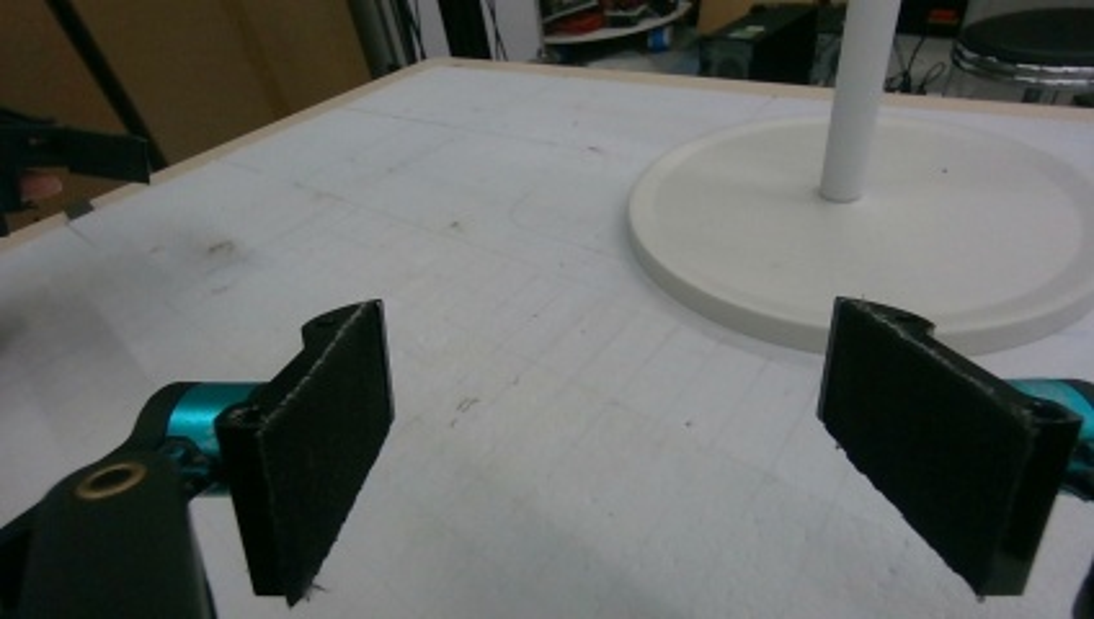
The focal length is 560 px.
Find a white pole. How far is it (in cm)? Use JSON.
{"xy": [852, 161], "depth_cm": 25.3}
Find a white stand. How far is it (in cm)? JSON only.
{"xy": [958, 243], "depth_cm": 22.3}
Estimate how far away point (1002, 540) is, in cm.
6.5
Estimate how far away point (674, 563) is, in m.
0.156
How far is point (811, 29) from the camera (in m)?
1.641
